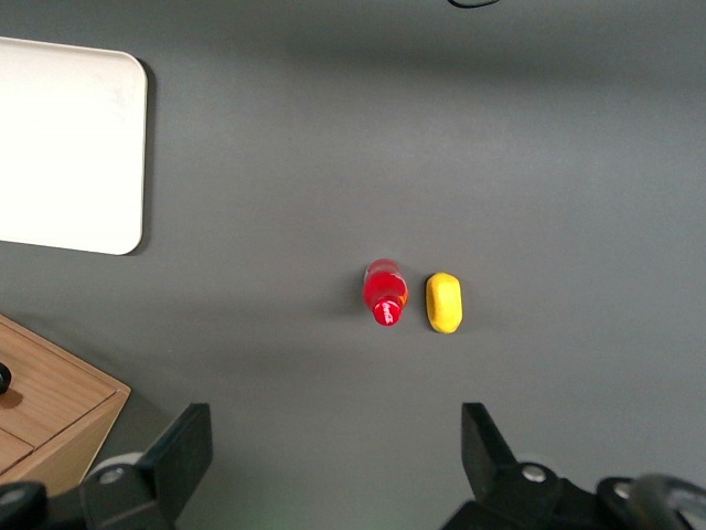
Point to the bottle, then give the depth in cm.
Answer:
(x=386, y=295), 42.3cm
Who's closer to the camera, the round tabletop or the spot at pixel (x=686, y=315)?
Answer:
Not in the image
